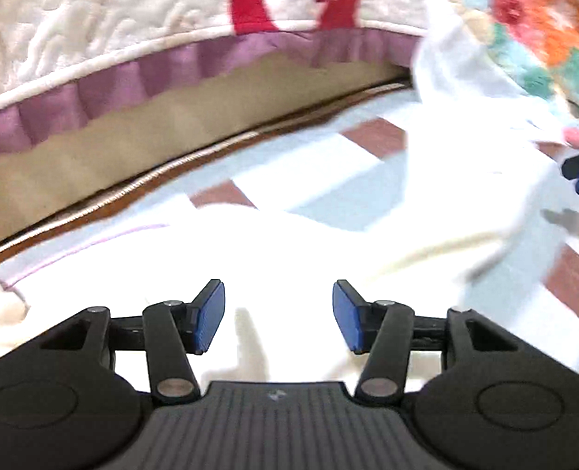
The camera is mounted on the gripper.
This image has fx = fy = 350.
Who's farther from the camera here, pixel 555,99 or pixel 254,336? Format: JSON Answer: {"answer": "pixel 555,99"}
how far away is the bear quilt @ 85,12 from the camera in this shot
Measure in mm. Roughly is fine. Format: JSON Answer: {"answer_mm": 208}
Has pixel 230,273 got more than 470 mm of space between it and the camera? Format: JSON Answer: {"answer": false}
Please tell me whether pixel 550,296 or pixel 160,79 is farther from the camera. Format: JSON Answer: {"answer": "pixel 160,79"}
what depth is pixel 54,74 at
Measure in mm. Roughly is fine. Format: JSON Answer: {"answer_mm": 224}
